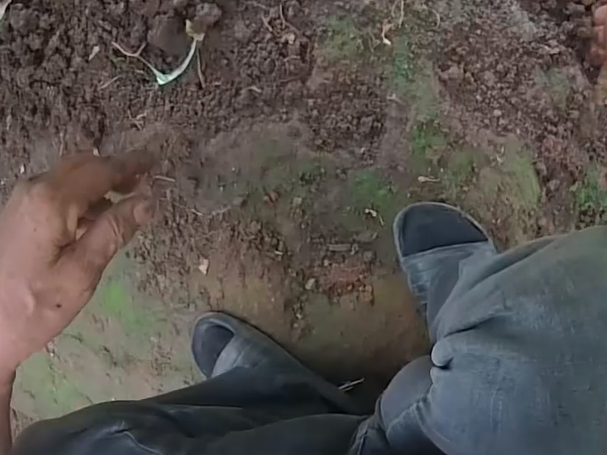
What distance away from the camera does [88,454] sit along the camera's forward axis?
24.5 cm

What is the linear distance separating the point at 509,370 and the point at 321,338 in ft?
1.327

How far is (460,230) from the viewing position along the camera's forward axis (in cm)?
46.8

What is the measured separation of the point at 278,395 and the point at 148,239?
232mm

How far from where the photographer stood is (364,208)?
50.1 cm

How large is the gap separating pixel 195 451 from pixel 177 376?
30.4 centimetres

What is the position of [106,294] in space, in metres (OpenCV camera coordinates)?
(-0.258, 0.079, 0.549)

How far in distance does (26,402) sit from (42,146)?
407 mm

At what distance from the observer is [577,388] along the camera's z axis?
0.402ft

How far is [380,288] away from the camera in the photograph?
529 mm

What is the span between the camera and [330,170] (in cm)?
49.2

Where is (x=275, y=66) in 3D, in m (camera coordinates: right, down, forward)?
(-0.036, -0.169, 0.466)

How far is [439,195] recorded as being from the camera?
1.599 ft

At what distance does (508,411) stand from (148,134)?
45.4cm

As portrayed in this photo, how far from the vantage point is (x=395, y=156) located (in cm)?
48.0

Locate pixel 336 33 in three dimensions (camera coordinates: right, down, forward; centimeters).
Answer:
(2.6, -19.9, 44.2)

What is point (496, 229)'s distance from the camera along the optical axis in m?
0.491
